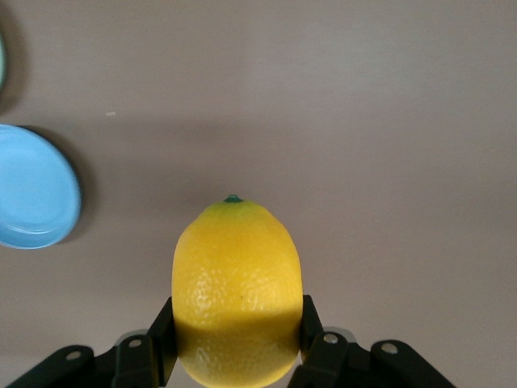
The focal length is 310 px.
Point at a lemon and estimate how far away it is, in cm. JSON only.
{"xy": [237, 294], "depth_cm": 12.2}
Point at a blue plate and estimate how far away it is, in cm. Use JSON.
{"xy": [40, 193], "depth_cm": 48.8}
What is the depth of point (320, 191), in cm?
47.1
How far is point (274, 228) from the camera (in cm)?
14.4
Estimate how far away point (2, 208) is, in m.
0.499
